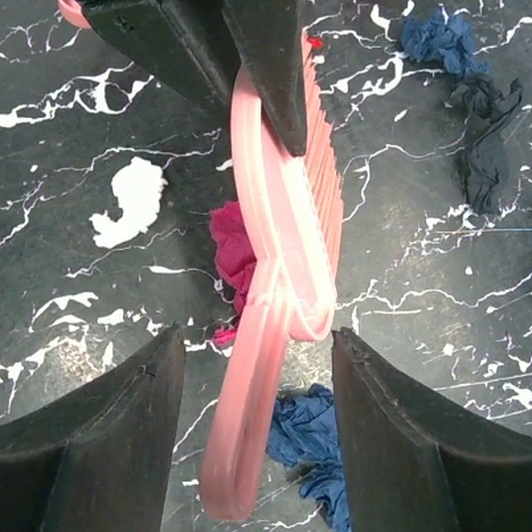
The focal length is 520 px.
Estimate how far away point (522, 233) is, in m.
0.32
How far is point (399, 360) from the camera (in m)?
0.30
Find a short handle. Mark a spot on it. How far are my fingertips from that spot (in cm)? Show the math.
Where the fingertips would meet: at (256, 340), depth ≈ 14.9 cm
Short handle: at (236, 450), depth ≈ 12.7 cm
Ahead = object depth - fingertip depth = 12.7 - 14.9 = -2.2 cm
Right of the fingertips ≈ -0.5 cm
Down from the fingertips ≈ 2.4 cm
Total distance = sqrt(ahead^2 + right^2 + down^2) = sqrt((-2.2)^2 + (-0.5)^2 + 2.4^2) = 3.3 cm
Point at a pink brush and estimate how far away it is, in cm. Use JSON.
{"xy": [291, 205], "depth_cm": 19.7}
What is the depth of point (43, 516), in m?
0.05
